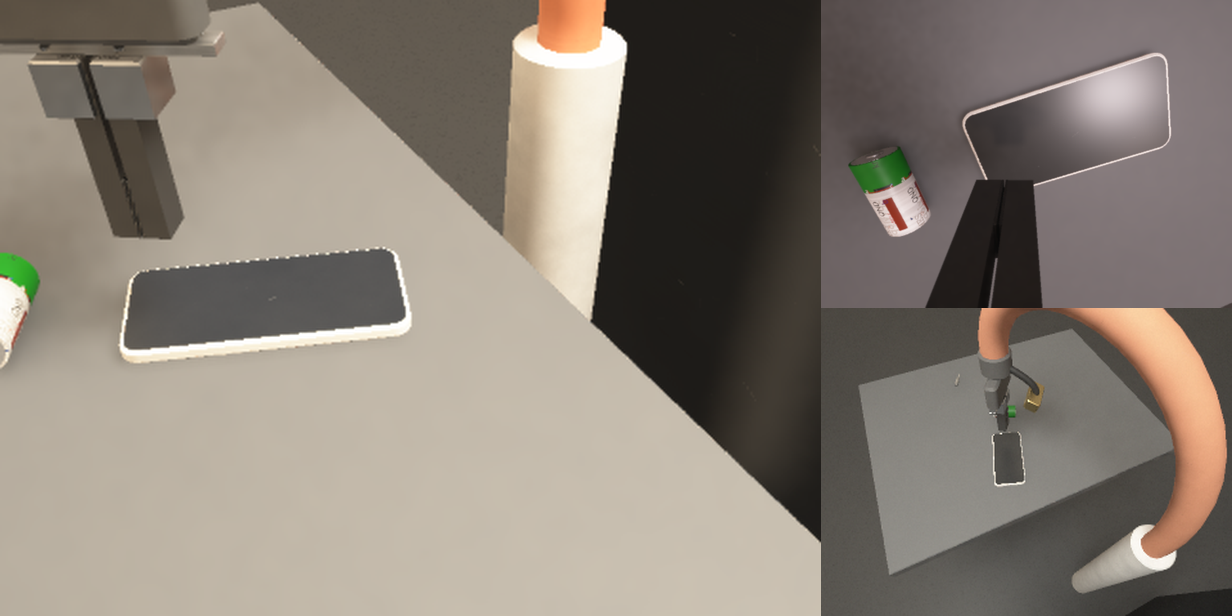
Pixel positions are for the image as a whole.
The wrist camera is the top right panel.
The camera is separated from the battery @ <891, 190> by 14.9 centimeters.
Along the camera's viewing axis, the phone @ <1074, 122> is 16.1 centimeters out.
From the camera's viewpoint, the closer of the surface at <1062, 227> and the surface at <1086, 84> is the surface at <1086, 84>.
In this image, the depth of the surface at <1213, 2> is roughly 14.4 centimeters.
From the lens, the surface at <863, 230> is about 19.6 centimeters away.
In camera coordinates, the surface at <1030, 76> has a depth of 15.5 centimeters.
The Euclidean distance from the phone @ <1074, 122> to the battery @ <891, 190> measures 13.9 centimeters.
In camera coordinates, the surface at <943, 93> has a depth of 15.6 centimeters.
